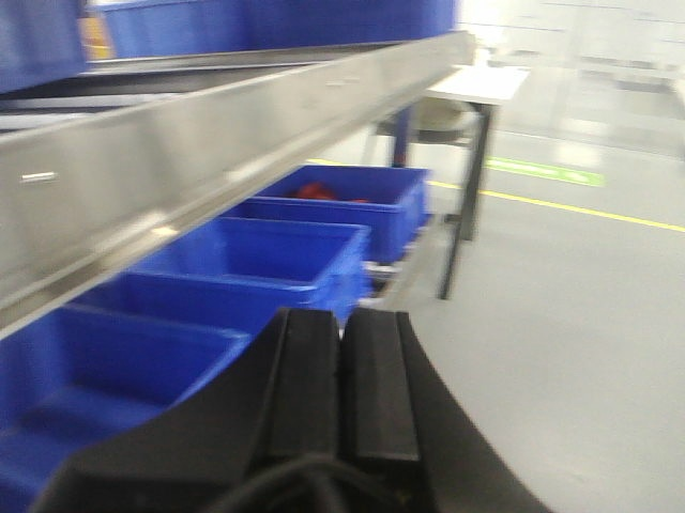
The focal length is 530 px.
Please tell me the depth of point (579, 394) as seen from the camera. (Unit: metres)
1.562 m.
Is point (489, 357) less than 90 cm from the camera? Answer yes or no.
No.
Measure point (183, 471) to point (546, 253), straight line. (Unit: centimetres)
259.8 cm.
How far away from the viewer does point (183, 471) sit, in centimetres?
6.2 cm.
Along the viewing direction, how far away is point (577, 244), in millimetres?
2559 mm.
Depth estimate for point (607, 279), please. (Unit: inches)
87.8 in.
